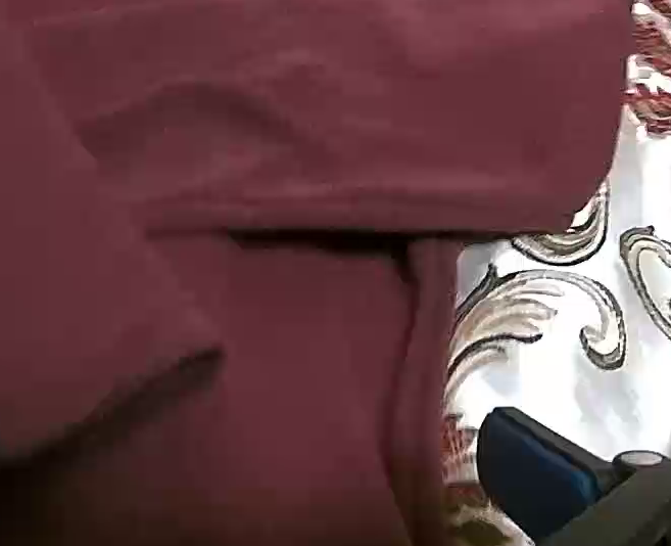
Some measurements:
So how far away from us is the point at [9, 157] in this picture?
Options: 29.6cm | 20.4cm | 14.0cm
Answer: 20.4cm
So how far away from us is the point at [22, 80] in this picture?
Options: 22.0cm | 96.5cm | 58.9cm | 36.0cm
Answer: 22.0cm
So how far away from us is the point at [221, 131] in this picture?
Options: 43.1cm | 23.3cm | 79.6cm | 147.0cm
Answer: 23.3cm
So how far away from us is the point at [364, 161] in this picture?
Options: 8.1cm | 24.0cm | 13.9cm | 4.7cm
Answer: 24.0cm
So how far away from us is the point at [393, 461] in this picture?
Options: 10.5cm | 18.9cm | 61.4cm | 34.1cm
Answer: 18.9cm
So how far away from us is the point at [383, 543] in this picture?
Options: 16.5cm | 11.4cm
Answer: 16.5cm
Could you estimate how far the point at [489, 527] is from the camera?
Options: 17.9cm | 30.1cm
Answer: 17.9cm
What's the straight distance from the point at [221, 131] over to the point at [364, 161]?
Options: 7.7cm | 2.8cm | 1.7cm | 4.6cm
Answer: 4.6cm
